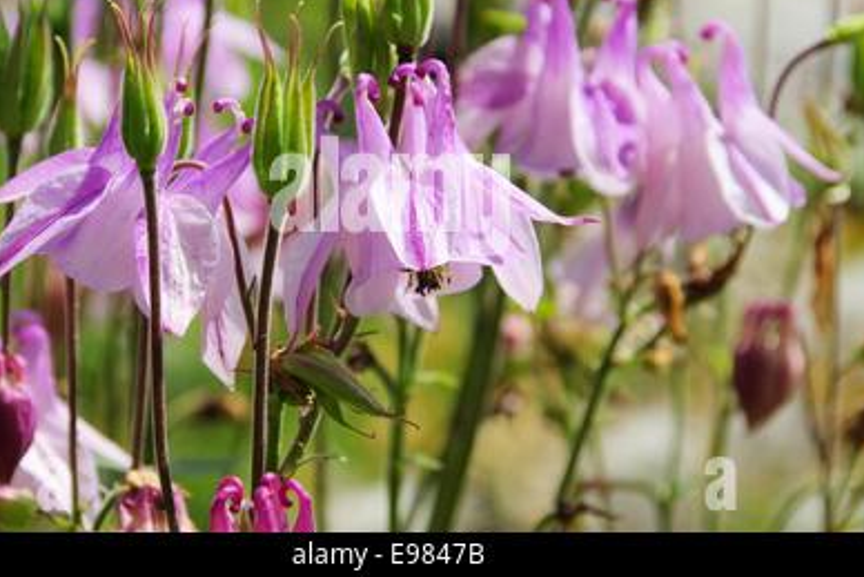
I want to know how far the dark maroon bud at (3,415) is from the camera.
a. 55.9 centimeters b. 32.1 centimeters
=> a. 55.9 centimeters
I want to know how far the pink columbine flower at (419,212) is from the camera.
a. 51.4 centimeters b. 133.3 centimeters c. 82.8 centimeters
=> a. 51.4 centimeters
I want to know how far the slender stem at (159,350) is from the camera.
a. 50.0 centimeters b. 24.3 centimeters
=> a. 50.0 centimeters
I want to know how far the point at (145,139) is from the camera.
a. 81.8 centimeters b. 49.6 centimeters
=> b. 49.6 centimeters
I want to know how far the seed pod at (18,70) is from the camera.
a. 31.0 centimeters b. 57.5 centimeters
=> b. 57.5 centimeters
I want to know how far the veined petal at (179,259) is from the camera.
a. 51.6 centimeters b. 106.9 centimeters c. 24.9 centimeters d. 12.0 centimeters
=> a. 51.6 centimeters
Depth estimate for the point at (5,439), please.
a. 29.4 centimeters b. 8.1 centimeters c. 15.5 centimeters d. 56.1 centimeters
=> d. 56.1 centimeters
